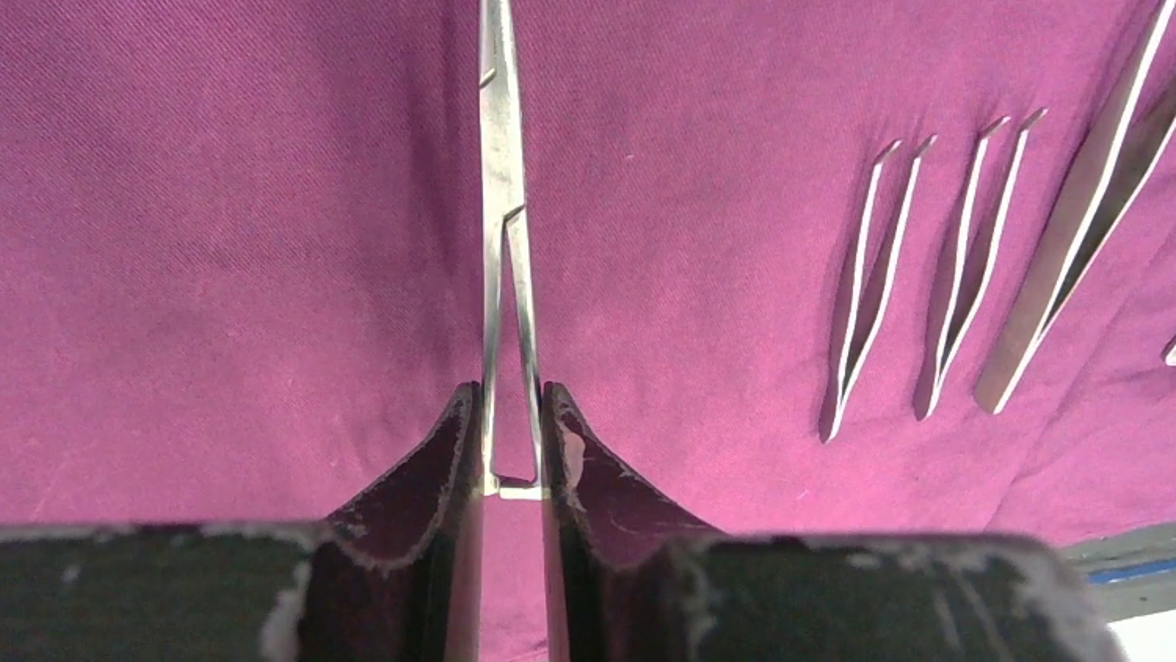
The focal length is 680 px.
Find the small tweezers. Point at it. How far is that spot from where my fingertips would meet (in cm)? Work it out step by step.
Where the fingertips would meet: pixel (512, 399), depth ≈ 14.9 cm
Small tweezers: pixel (966, 265), depth ≈ 16.9 cm
Forward = object depth - fingertip depth = 16.9 - 14.9 = 2.0 cm
Right of the fingertips ≈ 11.4 cm
Down from the fingertips ≈ -3.1 cm
Distance = √(forward² + right² + down²) = √(2.0² + 11.4² + (-3.1)²) = 12.0 cm
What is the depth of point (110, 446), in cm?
16.3
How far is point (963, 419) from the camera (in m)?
0.211
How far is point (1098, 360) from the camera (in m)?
0.202
